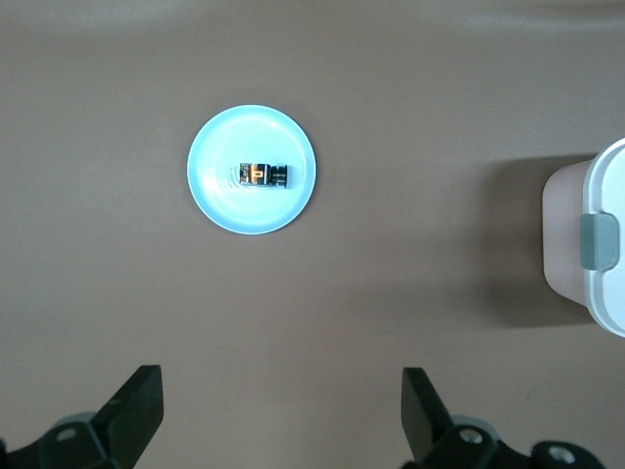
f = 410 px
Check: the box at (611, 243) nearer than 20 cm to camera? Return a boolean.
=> False
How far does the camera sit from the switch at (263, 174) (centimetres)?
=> About 57.0 cm
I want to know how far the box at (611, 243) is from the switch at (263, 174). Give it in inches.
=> About 17.0 in
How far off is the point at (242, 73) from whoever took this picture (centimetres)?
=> About 59.5 cm
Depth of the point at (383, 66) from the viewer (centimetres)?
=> About 59.8 cm
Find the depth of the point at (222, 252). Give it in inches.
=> About 24.1 in
